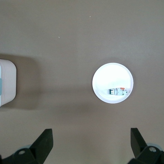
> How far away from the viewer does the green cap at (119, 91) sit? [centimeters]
The camera is separated from the green cap at (119, 91) by 58.3 cm.
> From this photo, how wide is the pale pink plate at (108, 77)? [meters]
The pale pink plate at (108, 77) measures 0.187 m across.
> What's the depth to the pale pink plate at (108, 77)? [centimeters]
The estimated depth of the pale pink plate at (108, 77) from the camera is 60.6 cm.
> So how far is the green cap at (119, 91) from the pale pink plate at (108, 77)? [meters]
The 3D distance between the green cap at (119, 91) and the pale pink plate at (108, 77) comes to 0.082 m.
